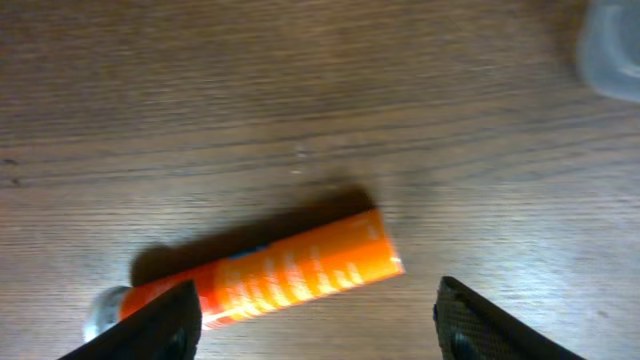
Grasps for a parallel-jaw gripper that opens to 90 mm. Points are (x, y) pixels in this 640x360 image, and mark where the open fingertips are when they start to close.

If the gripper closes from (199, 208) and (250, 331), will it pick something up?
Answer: Yes

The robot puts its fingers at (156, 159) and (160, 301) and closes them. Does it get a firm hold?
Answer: No

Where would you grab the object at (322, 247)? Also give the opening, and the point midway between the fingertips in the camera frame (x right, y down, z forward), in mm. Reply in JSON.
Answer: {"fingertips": [[220, 216], [270, 314]], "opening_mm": 56, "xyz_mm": [-35, 41, 152]}

